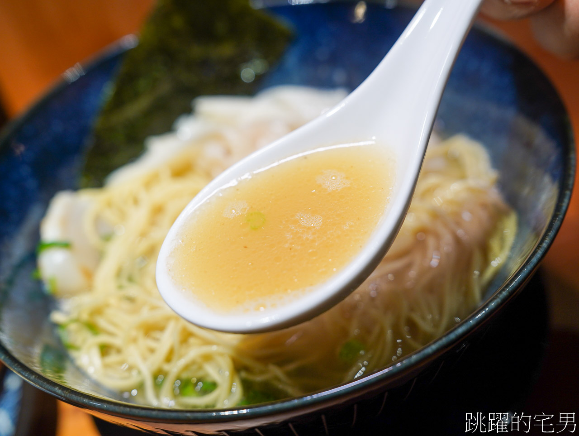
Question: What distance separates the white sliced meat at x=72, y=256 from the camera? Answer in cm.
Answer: Estimated at 19.6 cm.

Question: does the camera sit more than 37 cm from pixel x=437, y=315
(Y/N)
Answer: N

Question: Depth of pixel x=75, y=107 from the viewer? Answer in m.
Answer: Approximately 0.229 m.

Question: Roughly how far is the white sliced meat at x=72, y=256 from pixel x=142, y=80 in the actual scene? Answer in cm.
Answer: Roughly 7.8 cm in a straight line.

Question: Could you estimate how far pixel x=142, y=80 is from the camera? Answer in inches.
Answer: 9.5 in, roughly.

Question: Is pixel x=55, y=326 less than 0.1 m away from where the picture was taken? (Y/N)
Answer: N

